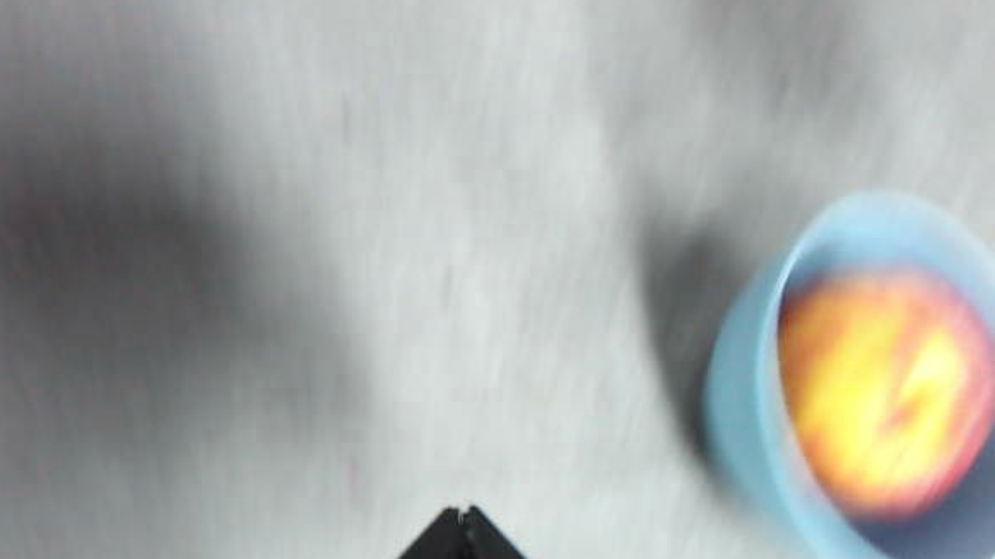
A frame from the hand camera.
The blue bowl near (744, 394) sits 13.2 cm from the gripper's fingertips.
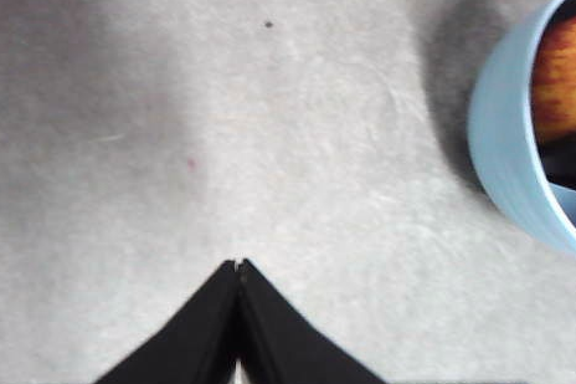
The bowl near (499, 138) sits 13.6 cm from the gripper's fingertips.
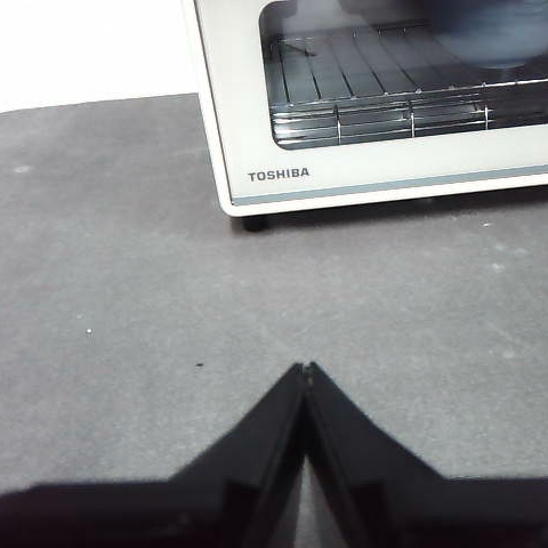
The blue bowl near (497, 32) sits 27.4 cm from the gripper's fingertips.
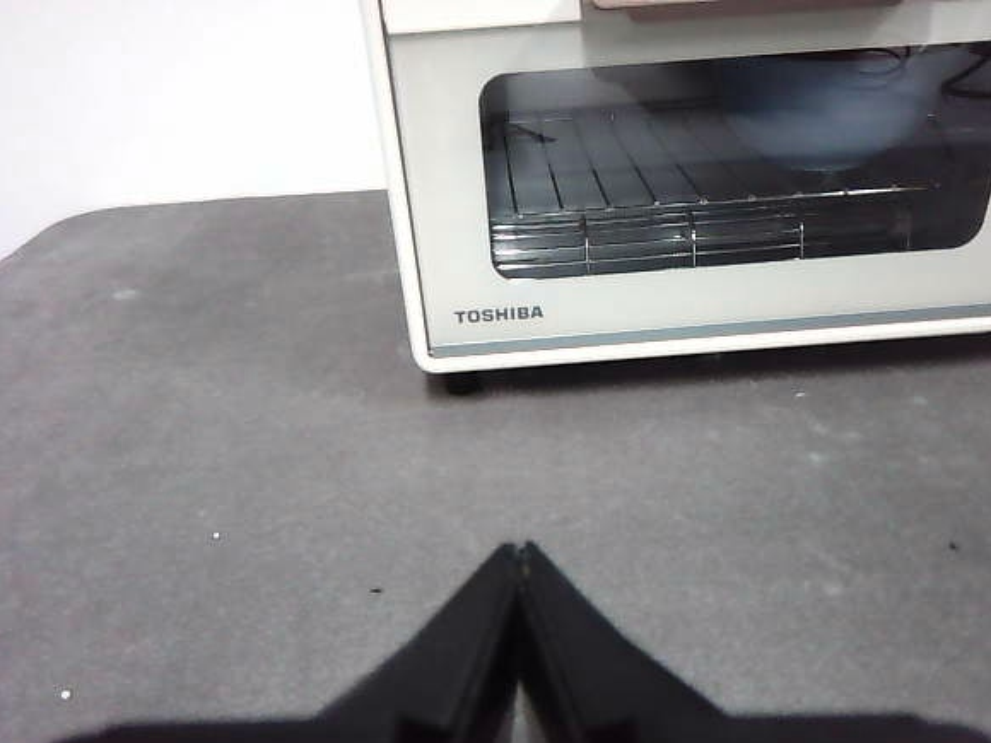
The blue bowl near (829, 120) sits 27.6 cm from the gripper's fingertips.
